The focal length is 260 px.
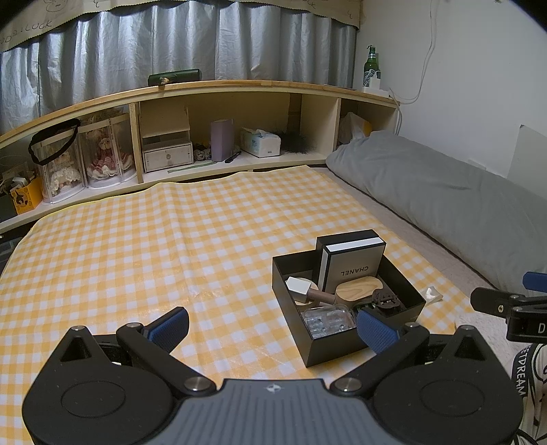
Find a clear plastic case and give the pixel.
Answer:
(328, 320)

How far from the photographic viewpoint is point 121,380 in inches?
2.13

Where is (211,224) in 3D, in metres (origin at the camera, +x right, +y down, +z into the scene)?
(-0.144, -0.057, 0.593)

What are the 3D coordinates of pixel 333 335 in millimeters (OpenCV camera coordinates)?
(77, 108, 300)

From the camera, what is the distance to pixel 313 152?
3.304 feet

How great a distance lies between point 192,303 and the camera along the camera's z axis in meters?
0.416

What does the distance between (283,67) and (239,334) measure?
1.122m

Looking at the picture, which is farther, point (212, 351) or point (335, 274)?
point (335, 274)

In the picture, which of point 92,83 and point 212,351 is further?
point 92,83

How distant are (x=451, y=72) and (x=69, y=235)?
138.8 cm

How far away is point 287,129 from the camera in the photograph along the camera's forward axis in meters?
1.067

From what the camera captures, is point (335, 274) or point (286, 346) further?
point (335, 274)

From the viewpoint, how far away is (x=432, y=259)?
54.5 cm

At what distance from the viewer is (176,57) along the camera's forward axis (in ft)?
2.399

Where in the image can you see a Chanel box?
(352,264)

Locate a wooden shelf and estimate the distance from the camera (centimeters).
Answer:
(222,103), 86.6 centimeters

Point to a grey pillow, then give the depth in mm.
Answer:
(444, 195), 592 mm

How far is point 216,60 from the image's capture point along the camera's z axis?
2.659 feet

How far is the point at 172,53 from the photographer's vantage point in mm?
712

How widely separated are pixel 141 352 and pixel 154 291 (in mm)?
391

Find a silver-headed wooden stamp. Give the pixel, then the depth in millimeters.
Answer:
[308, 289], 407 millimeters

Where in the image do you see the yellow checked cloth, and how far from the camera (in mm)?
(137,246), 502 mm

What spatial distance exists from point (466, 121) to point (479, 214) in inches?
17.87
